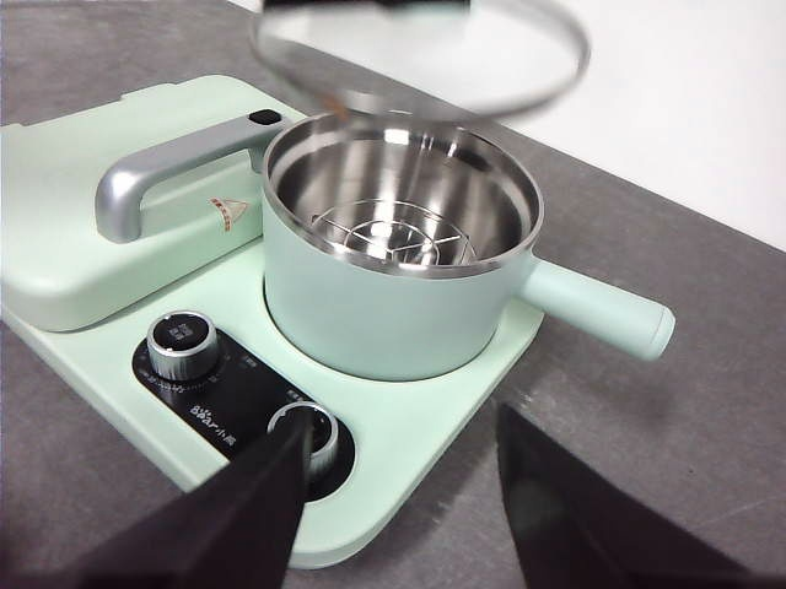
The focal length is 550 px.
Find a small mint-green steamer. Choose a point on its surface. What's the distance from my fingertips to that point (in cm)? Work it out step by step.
Where the fingertips would meet: pixel (407, 425), depth: about 12.3 cm
Small mint-green steamer: pixel (402, 226), depth: about 36.4 cm
Forward = object depth - fingertip depth = 36.4 - 12.3 = 24.1 cm
Right of the fingertips: about -0.1 cm
Down from the fingertips: about -7.3 cm
Total distance = sqrt(forward^2 + right^2 + down^2) = sqrt(24.1^2 + (-0.1)^2 + (-7.3)^2) = 25.2 cm
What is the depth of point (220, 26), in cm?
79.3
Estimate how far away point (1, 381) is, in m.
0.331
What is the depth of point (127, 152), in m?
0.372
